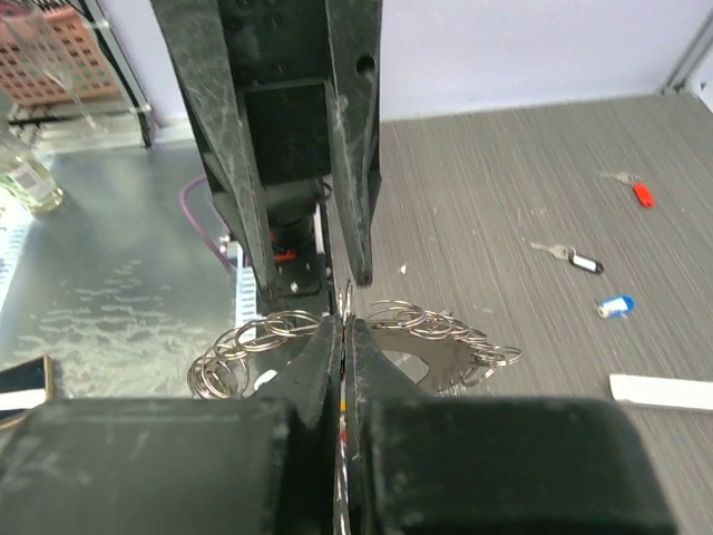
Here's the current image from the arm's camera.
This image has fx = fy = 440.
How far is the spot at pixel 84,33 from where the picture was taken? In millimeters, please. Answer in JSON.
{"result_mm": 727}
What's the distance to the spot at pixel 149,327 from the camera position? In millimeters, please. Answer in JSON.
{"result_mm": 588}
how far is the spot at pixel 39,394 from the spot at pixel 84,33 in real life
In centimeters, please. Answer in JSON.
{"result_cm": 58.7}
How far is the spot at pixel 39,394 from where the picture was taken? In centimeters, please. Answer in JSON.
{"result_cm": 53.2}
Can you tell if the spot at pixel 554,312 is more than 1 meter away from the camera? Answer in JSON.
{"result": false}
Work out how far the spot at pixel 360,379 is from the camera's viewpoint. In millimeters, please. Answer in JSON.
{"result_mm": 89}
